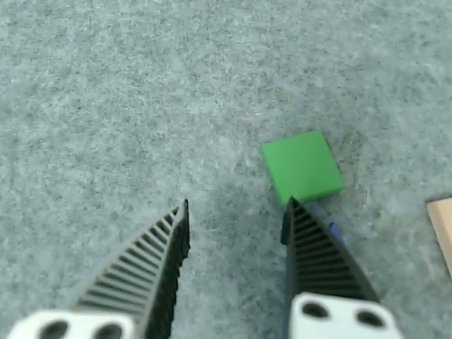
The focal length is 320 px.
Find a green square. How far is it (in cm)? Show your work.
Position in the image: (301, 167)
Opposite edges: (270, 177), (333, 156)
Apparent size = √((333 − 270)² + (177 − 156)²) = 66 px
Real size ≈ 3.4 cm
Distance from the camera = focal length × real size ÷ apparent size = 320 × 3.4 ÷ 66 = 16.5 cm
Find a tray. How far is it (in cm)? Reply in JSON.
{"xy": [441, 226], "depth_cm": 16.2}
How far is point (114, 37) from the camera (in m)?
0.20
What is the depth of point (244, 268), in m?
0.16
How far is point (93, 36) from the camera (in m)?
0.20
